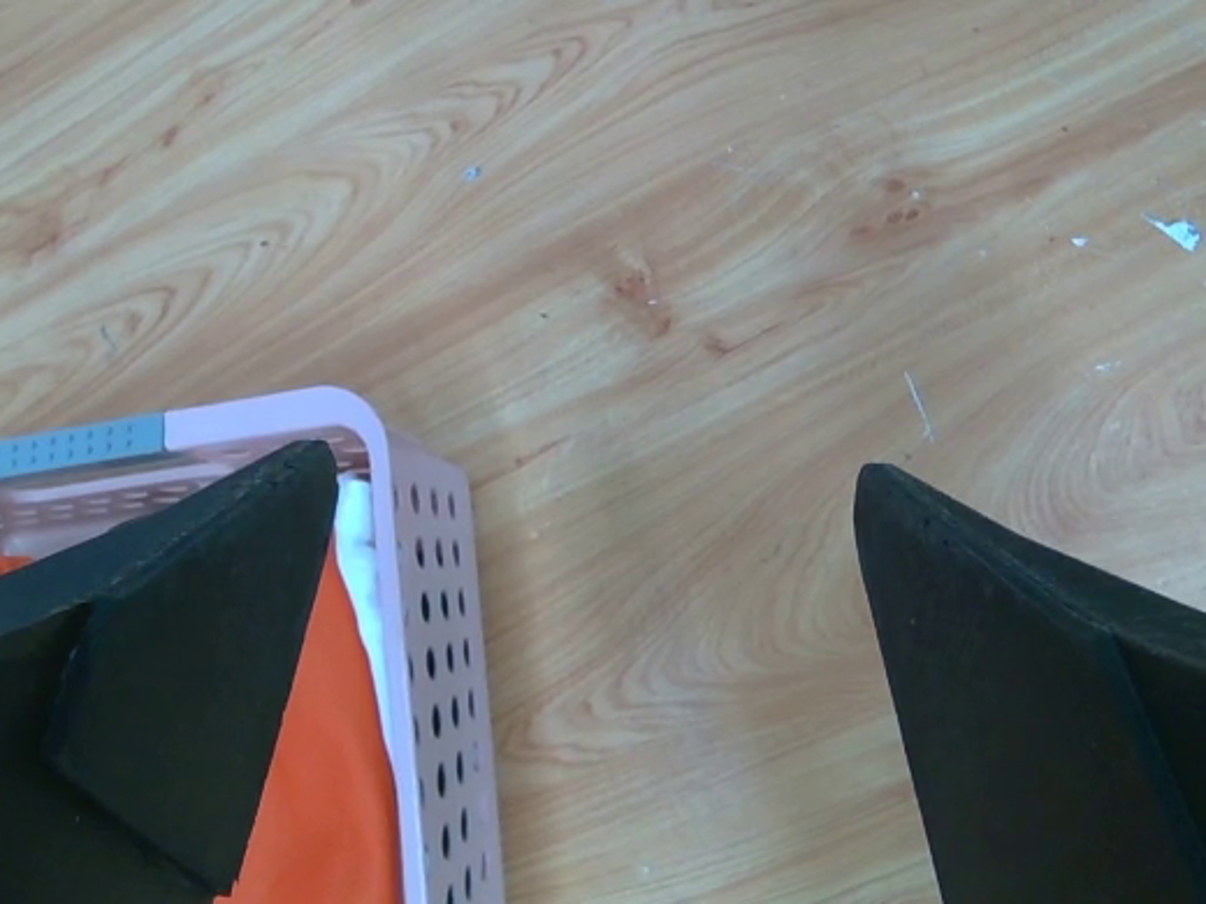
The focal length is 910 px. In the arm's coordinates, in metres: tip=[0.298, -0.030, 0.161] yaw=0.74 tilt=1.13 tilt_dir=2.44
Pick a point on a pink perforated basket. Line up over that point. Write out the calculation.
Pink perforated basket: at (35, 492)
Where the gripper would land: (711, 530)
Gap right in the image ≈ -0.198 m
Gap up in the image ≈ 0.005 m
Image right, in the arm's axes = (cos(yaw), sin(yaw)) = (cos(0.74), sin(0.74)) = (0.738, 0.674)
Image up, in the arm's axes = (-sin(yaw), cos(yaw)) = (-0.674, 0.738)
Move = gap right × image right + gap up × image up = -0.198 × (0.738, 0.674) + 0.005 × (-0.674, 0.738) = (-0.149, -0.130) m
New position = tip + move = (0.298, -0.030) + (-0.149, -0.130) = (0.149, -0.160) m
Length of the move = √((-0.149)² + (-0.130)²) = 0.198 m
Lined up before moving (within 0.02 m)? 0.198 ≥ 0.02, so no
